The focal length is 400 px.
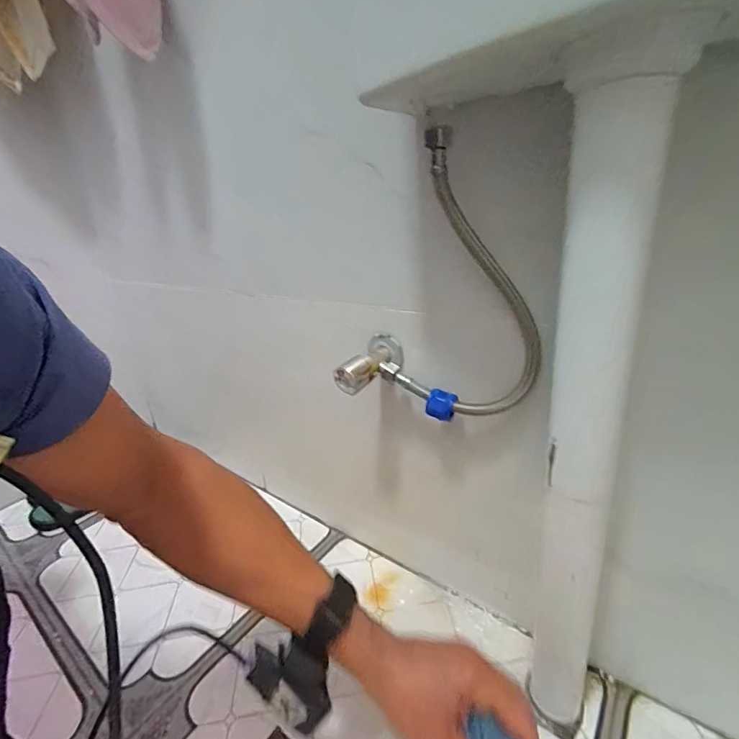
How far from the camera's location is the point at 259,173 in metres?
0.510

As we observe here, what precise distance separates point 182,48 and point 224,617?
75.1cm

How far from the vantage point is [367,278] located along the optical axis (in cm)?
51.3

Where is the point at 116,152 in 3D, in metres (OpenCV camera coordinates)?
(-0.399, -0.344, 0.636)

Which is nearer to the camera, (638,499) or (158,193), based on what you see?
(638,499)

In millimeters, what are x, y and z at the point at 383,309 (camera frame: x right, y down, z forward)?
(17, -71, 464)

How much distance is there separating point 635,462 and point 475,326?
0.708ft

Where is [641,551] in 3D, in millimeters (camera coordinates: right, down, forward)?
(267, 178, 396)

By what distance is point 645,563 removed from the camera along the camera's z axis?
39.3cm

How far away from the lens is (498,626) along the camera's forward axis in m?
0.510

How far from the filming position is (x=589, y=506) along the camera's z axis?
1.371 feet

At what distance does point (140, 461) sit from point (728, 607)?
51.4 cm

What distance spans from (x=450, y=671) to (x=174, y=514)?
233mm

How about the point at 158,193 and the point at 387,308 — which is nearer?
the point at 387,308

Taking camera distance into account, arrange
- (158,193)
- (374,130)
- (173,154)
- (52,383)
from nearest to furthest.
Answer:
1. (52,383)
2. (374,130)
3. (173,154)
4. (158,193)

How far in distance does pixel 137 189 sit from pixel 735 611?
919mm

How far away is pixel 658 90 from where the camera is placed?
0.740ft

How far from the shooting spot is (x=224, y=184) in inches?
21.80

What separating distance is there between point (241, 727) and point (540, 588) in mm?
358

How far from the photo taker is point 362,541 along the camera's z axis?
0.642 m

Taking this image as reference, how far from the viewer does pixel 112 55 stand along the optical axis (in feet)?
1.742

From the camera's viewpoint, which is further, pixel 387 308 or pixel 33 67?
pixel 33 67

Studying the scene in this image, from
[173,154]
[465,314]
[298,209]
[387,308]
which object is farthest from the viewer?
[173,154]
